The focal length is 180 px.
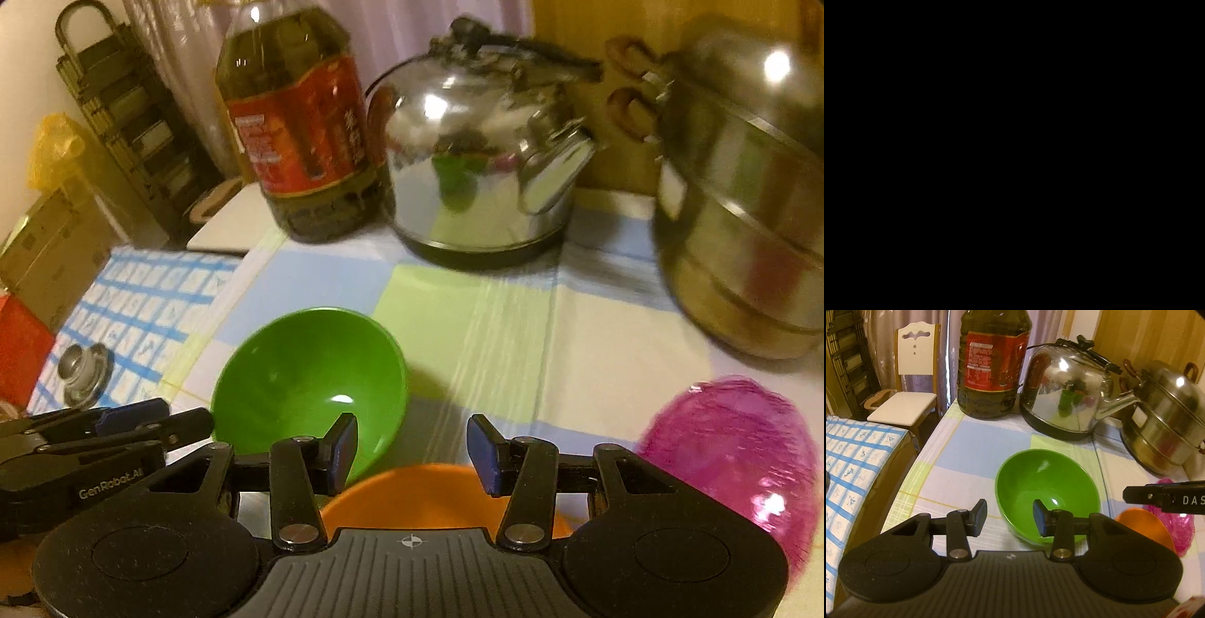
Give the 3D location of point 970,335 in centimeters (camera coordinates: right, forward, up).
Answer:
(-8.1, 27.8, 24.5)

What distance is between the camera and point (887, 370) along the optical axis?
134.6cm

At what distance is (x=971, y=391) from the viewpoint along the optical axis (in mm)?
372

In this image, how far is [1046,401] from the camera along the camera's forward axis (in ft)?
1.234

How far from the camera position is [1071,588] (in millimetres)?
42

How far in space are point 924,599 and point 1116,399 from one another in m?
0.410

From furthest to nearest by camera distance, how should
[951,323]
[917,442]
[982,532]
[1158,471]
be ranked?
[951,323], [917,442], [1158,471], [982,532]

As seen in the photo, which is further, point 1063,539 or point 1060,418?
point 1060,418

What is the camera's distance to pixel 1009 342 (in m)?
0.292

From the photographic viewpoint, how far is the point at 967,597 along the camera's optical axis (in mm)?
39

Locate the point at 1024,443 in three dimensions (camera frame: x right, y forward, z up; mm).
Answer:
(30, 396, 38)

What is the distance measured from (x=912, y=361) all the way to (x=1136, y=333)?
1319mm

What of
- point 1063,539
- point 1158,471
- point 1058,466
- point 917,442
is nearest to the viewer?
point 1063,539

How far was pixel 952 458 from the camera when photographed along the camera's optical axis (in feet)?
1.092

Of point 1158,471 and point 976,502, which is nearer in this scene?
point 976,502

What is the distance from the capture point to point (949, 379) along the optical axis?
4.511ft

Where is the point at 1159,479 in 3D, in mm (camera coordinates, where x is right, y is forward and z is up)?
(440, 382, -57)

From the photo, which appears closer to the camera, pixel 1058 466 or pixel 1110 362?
pixel 1058 466

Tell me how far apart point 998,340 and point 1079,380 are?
0.612 ft

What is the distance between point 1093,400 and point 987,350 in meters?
0.251

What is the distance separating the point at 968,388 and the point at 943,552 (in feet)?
1.088

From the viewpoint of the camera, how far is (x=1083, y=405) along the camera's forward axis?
36.0cm

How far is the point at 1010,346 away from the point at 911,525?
13.68 inches
